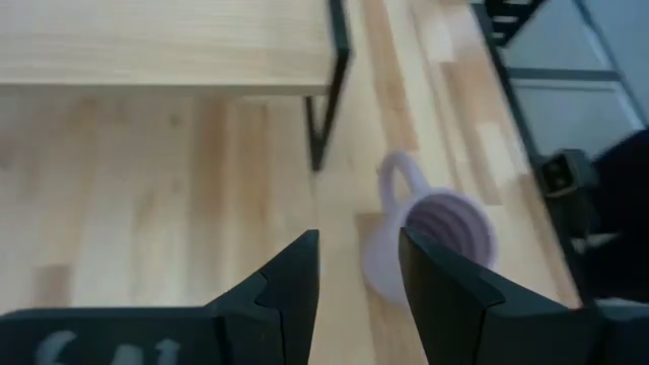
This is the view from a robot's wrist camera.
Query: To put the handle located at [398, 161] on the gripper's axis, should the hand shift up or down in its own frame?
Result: down
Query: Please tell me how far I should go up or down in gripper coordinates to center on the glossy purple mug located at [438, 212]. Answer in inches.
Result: 2.3 in down
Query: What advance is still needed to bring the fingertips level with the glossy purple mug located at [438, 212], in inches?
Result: about 5.9 in
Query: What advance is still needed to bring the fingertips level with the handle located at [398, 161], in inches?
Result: about 7.2 in
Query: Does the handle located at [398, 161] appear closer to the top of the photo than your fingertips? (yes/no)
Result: yes
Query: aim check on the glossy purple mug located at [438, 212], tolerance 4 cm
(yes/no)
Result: no
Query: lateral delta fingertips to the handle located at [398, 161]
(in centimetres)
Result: 5.1 cm to the right
